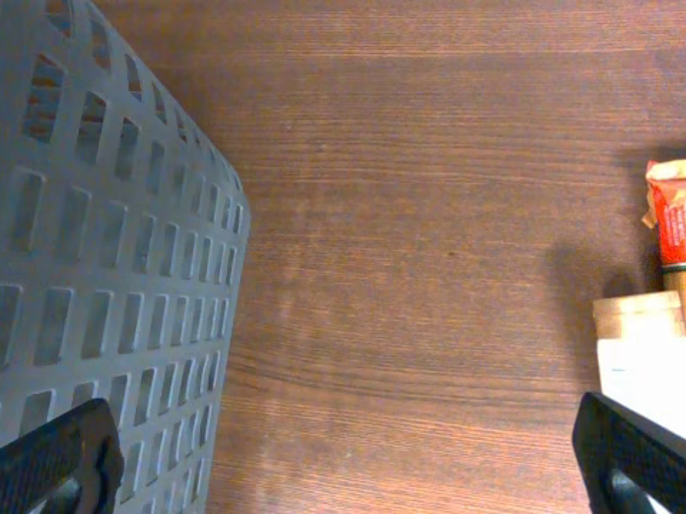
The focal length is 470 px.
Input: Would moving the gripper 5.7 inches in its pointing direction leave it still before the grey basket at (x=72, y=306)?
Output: No.
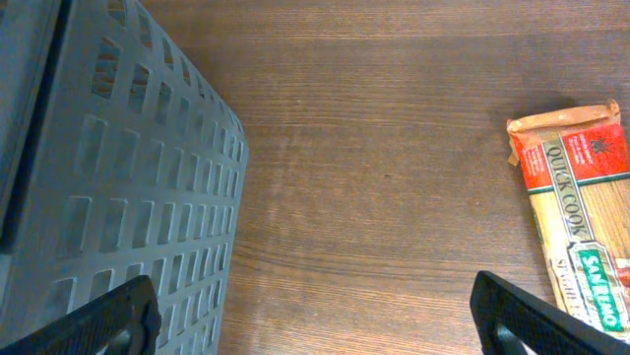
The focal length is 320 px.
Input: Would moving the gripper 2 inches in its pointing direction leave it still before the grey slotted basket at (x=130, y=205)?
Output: Yes.
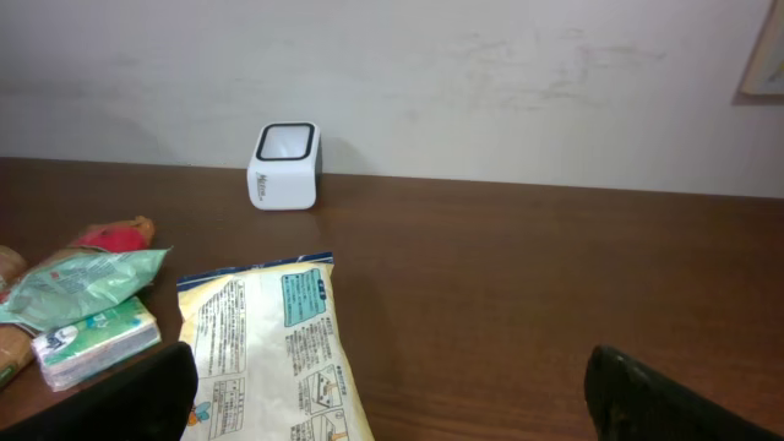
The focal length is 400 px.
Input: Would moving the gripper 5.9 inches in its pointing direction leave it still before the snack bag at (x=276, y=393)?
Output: No.
